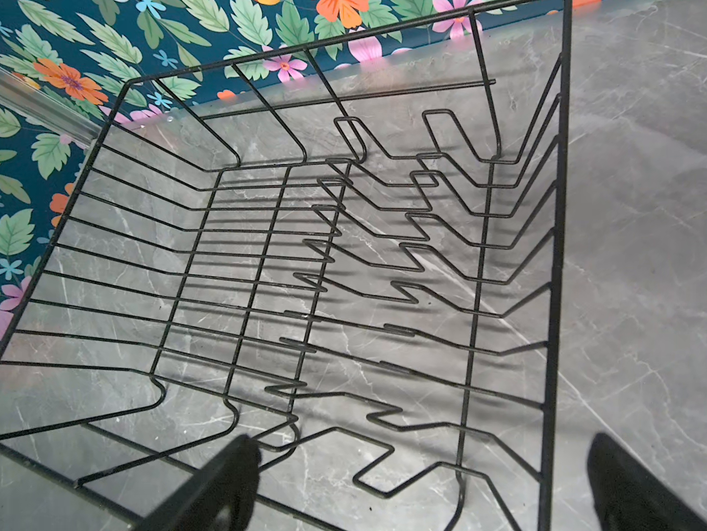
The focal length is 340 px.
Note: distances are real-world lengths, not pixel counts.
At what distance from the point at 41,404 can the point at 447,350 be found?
1.778ft

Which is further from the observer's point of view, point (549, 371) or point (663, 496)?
point (549, 371)

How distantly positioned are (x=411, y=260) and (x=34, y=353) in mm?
567

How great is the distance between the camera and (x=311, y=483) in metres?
0.306

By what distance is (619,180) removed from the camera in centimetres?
23.7

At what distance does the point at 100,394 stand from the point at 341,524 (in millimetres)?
350

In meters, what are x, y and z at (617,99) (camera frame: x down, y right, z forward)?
(-0.135, 0.228, 0.254)

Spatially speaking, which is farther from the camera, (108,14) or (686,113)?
(108,14)

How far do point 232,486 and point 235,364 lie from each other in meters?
0.308

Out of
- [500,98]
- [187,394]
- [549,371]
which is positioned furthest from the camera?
[187,394]

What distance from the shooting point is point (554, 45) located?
300 mm

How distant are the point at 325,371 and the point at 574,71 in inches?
13.69

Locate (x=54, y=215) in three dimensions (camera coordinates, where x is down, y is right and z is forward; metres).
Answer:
(-0.088, -0.530, 0.746)

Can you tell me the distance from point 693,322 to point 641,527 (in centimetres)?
21.3

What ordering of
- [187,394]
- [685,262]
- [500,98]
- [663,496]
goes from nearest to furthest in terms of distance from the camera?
[663,496]
[685,262]
[500,98]
[187,394]

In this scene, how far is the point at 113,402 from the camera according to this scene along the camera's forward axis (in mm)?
464

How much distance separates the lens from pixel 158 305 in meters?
0.478

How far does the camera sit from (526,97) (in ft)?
0.981

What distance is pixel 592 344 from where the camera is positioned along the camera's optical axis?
22.0 centimetres

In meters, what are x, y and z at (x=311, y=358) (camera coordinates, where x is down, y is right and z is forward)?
(0.081, -0.035, 0.339)

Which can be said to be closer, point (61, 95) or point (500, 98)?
point (500, 98)

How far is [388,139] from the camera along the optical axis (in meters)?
0.369

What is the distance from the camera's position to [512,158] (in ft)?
0.949
